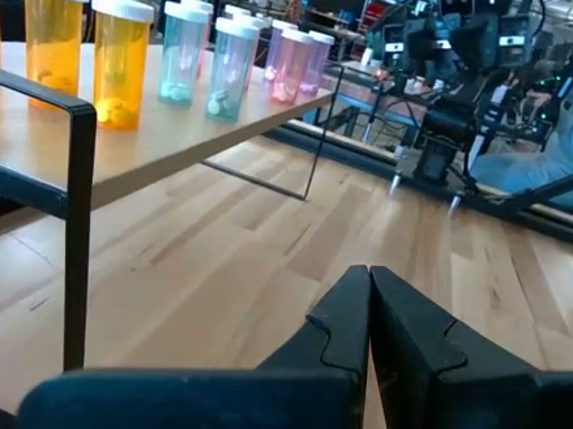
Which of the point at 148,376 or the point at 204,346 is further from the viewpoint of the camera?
the point at 204,346

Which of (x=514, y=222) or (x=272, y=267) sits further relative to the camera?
(x=514, y=222)

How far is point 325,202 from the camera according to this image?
1.897ft

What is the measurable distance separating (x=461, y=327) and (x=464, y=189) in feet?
2.254

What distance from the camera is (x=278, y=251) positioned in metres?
0.444

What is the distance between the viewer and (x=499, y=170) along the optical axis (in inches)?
27.02

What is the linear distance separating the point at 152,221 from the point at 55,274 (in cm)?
11.2

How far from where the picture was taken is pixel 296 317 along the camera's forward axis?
1.173ft

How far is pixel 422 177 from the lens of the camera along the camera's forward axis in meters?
0.714

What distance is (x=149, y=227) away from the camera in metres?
0.430

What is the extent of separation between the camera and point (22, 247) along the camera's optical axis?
36.5 cm

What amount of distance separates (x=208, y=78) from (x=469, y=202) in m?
0.506

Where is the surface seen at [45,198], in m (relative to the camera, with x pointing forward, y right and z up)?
(0.169, -0.090, 0.006)

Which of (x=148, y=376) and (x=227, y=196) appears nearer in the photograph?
(x=148, y=376)

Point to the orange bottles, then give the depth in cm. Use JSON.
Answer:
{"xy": [60, 47], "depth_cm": 22.3}

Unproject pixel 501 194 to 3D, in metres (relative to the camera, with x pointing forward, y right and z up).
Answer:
(0.703, 0.379, 0.035)

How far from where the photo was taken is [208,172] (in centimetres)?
57.8
